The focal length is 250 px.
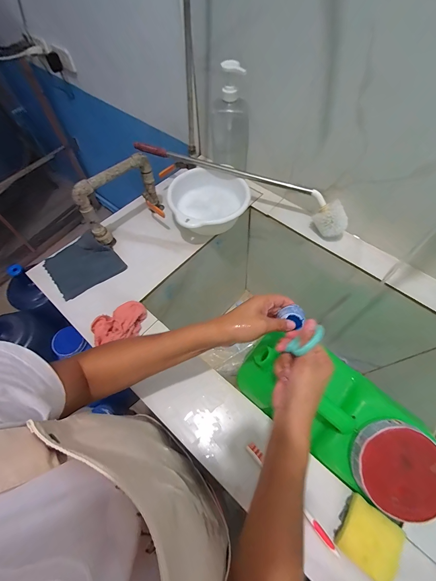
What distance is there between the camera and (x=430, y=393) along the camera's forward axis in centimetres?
50.9

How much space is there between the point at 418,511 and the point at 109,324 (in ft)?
1.868

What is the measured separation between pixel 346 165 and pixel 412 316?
38.7cm

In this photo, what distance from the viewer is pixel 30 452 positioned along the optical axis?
193mm

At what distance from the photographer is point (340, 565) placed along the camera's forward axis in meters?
0.353

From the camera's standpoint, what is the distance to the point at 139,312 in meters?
0.525

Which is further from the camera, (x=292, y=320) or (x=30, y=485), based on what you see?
(x=292, y=320)

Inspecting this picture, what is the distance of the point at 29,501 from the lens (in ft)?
0.549

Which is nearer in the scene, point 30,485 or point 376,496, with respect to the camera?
point 30,485

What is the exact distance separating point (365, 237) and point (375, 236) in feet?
0.069

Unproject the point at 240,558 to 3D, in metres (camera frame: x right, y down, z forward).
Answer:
(0.025, 0.295, 0.277)

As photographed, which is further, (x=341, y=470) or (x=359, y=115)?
(x=359, y=115)

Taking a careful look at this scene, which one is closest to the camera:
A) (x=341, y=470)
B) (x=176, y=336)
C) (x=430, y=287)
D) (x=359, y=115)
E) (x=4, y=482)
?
(x=4, y=482)

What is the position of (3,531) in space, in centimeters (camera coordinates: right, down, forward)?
(-12.6, 14.2, 14.8)

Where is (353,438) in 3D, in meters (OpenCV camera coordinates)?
(0.211, 0.231, 0.392)

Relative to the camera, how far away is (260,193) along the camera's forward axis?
2.376ft

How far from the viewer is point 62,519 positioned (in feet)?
0.572

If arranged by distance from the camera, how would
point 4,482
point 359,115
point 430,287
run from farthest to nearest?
point 430,287, point 359,115, point 4,482

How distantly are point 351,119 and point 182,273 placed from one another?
1.596ft

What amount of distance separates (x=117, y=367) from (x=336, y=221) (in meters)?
0.558

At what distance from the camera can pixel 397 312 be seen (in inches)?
24.26

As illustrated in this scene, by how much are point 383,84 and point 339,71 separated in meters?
0.083

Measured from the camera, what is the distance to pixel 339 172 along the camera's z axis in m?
0.587
